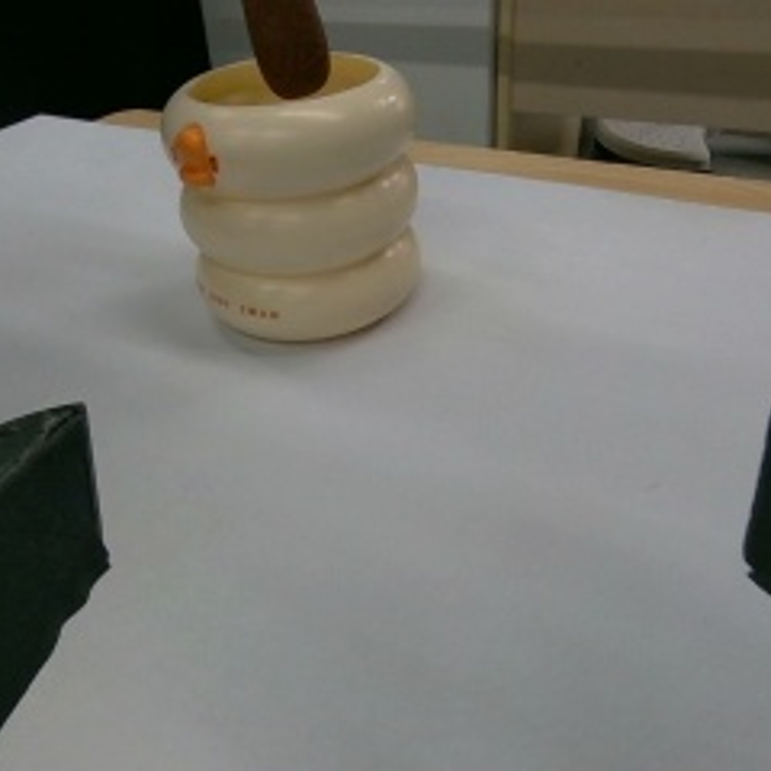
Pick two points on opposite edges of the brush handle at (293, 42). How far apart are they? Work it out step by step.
True size ~ 2.8 cm
Edge pixels: (253, 53), (325, 35)
Apparent size = sqrt((325 - 253)**2 + (53 - 35)**2) = 74 px
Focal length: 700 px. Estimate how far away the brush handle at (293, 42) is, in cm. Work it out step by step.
Depth = focal length * true size / apparent size = 700 * 2.8 / 74 = 26.5 cm
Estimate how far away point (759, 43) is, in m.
1.182
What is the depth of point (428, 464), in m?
0.239
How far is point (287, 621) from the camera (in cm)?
19.4
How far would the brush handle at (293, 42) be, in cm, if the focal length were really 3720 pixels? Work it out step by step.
Depth = focal length * true size / apparent size = 3720 * 2.8 / 74 = 140.8 cm
